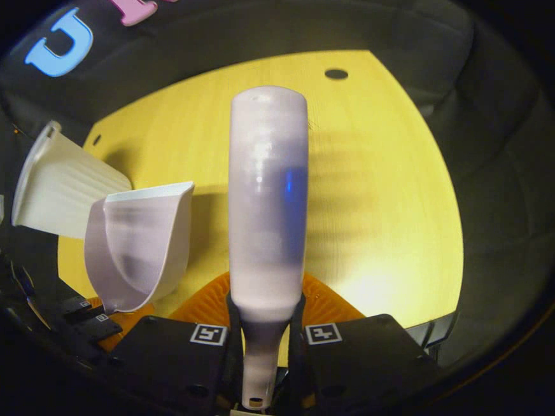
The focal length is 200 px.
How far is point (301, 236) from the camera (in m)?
0.09
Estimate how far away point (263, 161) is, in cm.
8.6
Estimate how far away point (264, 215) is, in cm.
8.7
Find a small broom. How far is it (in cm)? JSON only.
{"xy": [267, 212], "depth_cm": 8.7}
